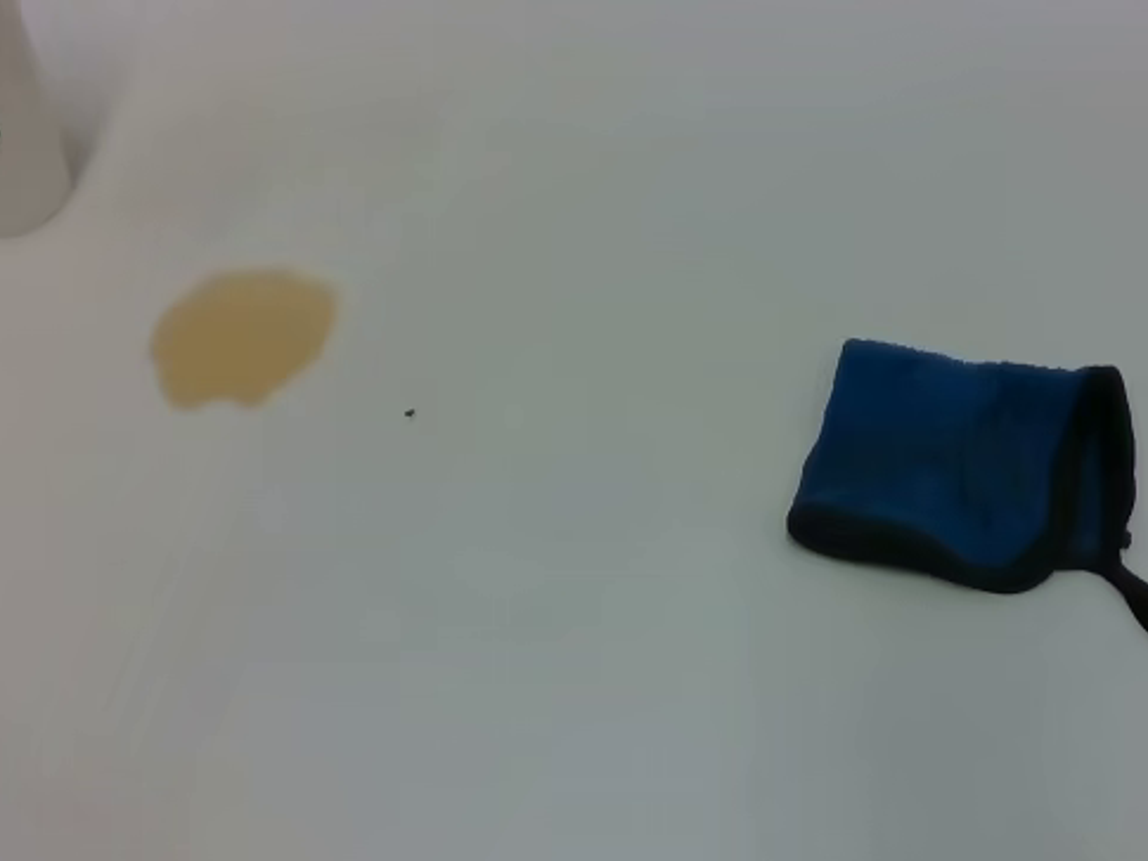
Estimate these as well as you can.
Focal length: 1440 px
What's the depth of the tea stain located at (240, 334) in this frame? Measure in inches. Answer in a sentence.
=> From the lens, the tea stain located at (240, 334) is about 24.5 inches away.
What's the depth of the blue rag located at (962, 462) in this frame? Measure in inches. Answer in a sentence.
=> From the lens, the blue rag located at (962, 462) is about 22.7 inches away.
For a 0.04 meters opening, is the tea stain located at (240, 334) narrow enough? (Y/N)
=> N
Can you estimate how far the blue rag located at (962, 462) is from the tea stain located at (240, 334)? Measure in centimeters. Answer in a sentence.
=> The real-world distance between the tea stain located at (240, 334) and the blue rag located at (962, 462) is approximately 31.1 centimeters.
